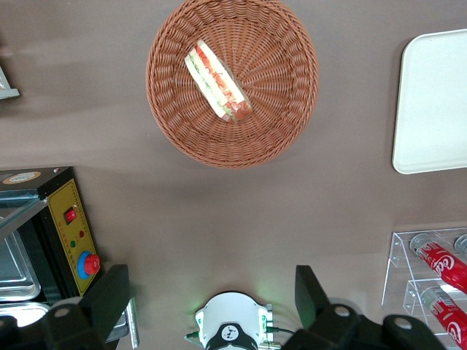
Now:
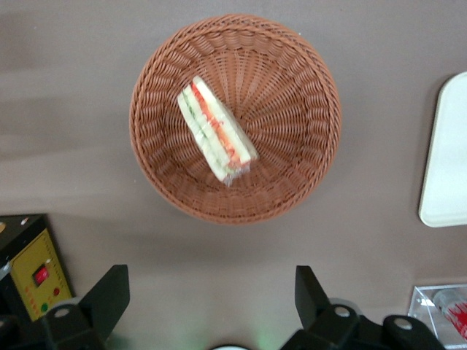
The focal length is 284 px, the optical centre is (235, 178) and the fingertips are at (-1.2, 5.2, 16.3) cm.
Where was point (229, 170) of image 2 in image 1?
[227, 109]
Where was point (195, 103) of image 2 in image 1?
[199, 61]
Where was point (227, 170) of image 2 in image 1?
[225, 109]
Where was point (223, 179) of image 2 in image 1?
[223, 115]
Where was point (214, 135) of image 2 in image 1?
[214, 83]
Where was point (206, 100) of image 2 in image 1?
[208, 58]
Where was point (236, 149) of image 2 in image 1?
[233, 92]
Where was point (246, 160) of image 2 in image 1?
[241, 100]
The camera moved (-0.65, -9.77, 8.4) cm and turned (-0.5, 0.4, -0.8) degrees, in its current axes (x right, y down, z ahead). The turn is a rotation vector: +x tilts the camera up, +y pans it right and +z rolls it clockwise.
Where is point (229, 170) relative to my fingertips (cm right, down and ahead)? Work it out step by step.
Same point in image 1: (227, 109)
Lens distortion: small
Without the rotation = (227, 109) rotated by (0.5, -0.4, 0.8) degrees = (226, 106)
Disparity in y = 106 − 170 = -64 px
Pixels from centre = 106 − 178 = -72 px
Depth = (focal length × move down − pixels from centre × move ahead) / disparity = (284 × (-9.77) − (-72) × 8.4) / (-64) = (-2774.68 − (-604.8)) / (-64) = -2169.88 / (-64) = 33.9 cm
Right of the camera = (x − centre x) × depth / focal length = (229 − 235) × 33.9 / 284 = -0.7 cm
Down from the camera = (y − centre y) × depth / focal length = (170 − 178) × 33.9 / 284 = -1.0 cm
Offset = (right, down, depth) − fingertips = (-0.7, -1.0, 33.9) − (-1.2, 5.2, 16.3) = (0.5, -6.2, 17.6) cm
Would closing now pinch that exact spot? no
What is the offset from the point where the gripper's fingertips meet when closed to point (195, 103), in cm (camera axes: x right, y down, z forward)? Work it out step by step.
Same point in image 1: (199, 61)
Lens distortion: small
Without the rotation = (199, 61) rotated by (0.5, -0.4, 0.8) degrees = (199, 57)
Disparity in y = 57 − 103 = -46 px
Pixels from centre = 57 − 178 = -121 px
Depth = (focal length × move down − pixels from centre × move ahead) / disparity = (284 × (-9.77) − (-121) × 8.4) / (-46) = (-2774.68 − (-1016.4)) / (-46) = -1758.28 / (-46) = 38.2 cm
Right of the camera = (x − centre x) × depth / focal length = (195 − 235) × 38.2 / 284 = -5.4 cm
Down from the camera = (y − centre y) × depth / focal length = (103 − 178) × 38.2 / 284 = -10.1 cm
Offset = (right, down, depth) − fingertips = (-5.4, -10.1, 38.2) − (-1.2, 5.2, 16.3) = (-4.2, -15.3, 21.9) cm
Would closing now pinch that exact spot? no
